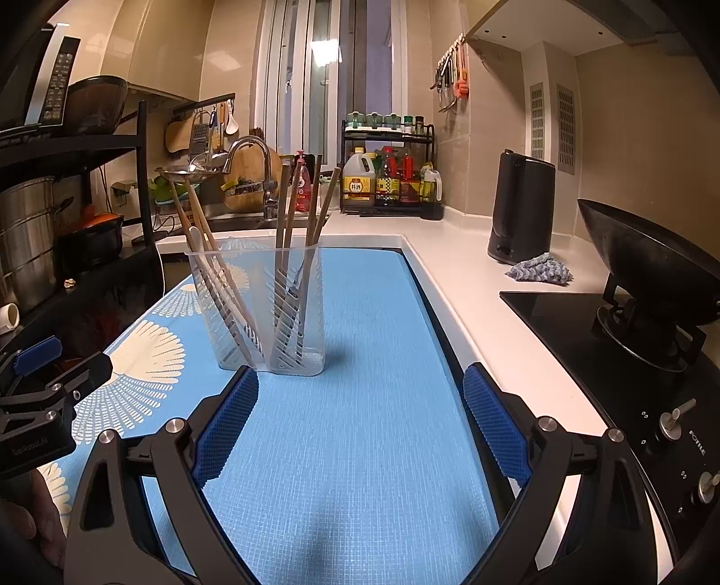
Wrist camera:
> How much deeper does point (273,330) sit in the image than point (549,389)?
3.6 inches.
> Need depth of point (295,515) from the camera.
6.1 inches.
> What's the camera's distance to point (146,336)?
13.5 inches.
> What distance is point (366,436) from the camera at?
9.2 inches.
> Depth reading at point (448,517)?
6.0 inches.
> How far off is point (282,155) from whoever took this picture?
46.0 inches.
